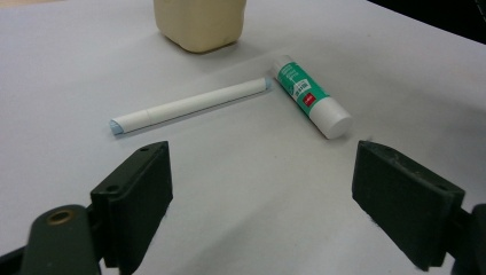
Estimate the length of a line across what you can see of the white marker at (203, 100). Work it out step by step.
Physical span ≈ 14.4 cm
Edge pixels: (110, 128), (270, 81)
Apparent span = √((270 - 110)² + (128 - 81)²) = 167 px
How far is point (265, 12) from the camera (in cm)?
38.9
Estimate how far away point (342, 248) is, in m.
0.149
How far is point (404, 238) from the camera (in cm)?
7.5
